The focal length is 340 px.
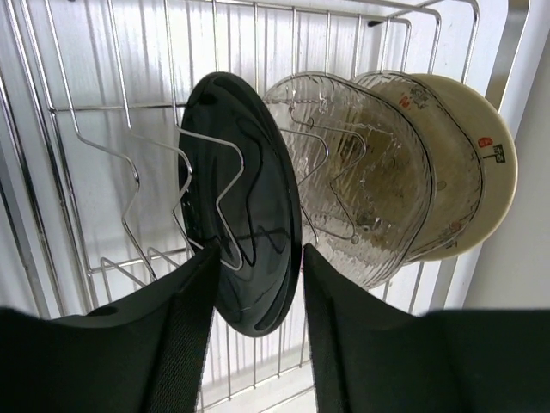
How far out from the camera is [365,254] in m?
0.232

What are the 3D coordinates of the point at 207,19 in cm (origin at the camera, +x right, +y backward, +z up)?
(-4.7, -23.4, 13.5)

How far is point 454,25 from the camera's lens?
349 millimetres

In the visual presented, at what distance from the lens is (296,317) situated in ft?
1.311

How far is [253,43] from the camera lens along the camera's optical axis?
25.5 cm

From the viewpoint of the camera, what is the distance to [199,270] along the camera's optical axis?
109mm

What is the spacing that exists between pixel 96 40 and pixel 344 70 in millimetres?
199

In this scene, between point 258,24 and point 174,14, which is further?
point 258,24

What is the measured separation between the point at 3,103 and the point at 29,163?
0.037 metres

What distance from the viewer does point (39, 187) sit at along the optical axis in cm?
22.2

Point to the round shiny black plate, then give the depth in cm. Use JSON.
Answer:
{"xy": [245, 172], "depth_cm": 17.2}

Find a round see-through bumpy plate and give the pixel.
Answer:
[361, 190]

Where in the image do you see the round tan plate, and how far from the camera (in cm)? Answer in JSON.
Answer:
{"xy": [498, 202], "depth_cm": 23.3}

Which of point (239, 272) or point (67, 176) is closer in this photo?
point (239, 272)

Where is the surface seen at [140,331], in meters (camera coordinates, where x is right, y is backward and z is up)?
(-0.025, -0.062, -0.022)

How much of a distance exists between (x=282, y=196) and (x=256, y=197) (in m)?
0.023

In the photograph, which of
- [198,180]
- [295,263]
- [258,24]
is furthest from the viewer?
[258,24]

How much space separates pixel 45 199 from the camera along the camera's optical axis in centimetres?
22.6

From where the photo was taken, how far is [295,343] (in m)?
0.417

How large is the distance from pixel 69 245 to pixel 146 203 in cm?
6.2
